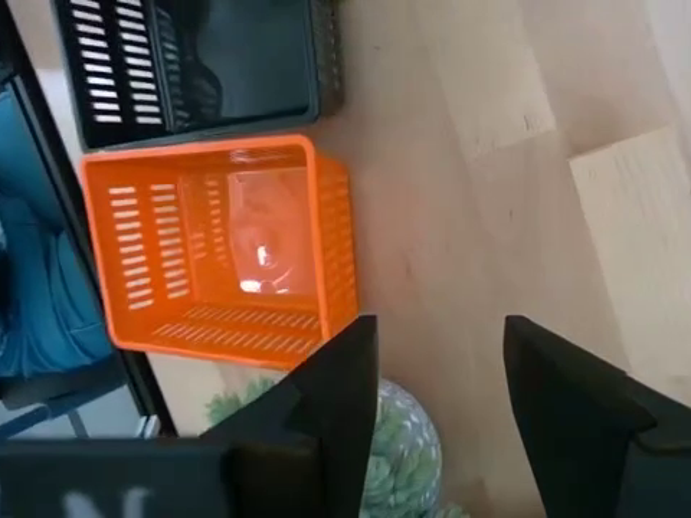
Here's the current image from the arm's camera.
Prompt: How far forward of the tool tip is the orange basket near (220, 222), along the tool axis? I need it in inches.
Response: Roughly 7.5 in

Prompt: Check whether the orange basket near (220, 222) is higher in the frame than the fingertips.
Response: Yes

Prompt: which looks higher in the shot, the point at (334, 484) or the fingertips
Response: The fingertips

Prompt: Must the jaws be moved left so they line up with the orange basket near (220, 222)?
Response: Yes

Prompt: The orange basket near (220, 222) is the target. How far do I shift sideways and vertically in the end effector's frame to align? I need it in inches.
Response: Left: 5.0 in, down: 1.0 in

